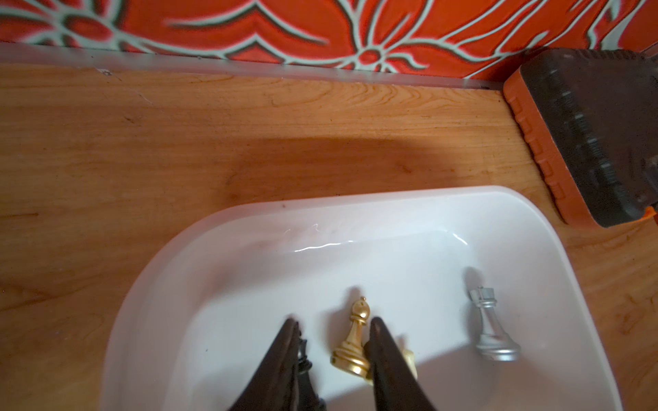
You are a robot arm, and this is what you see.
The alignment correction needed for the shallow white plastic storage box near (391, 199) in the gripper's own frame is 1.2 inches right and 1.3 inches up.
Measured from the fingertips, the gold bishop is 2.3 inches away.
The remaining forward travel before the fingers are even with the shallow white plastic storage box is 1.9 inches.
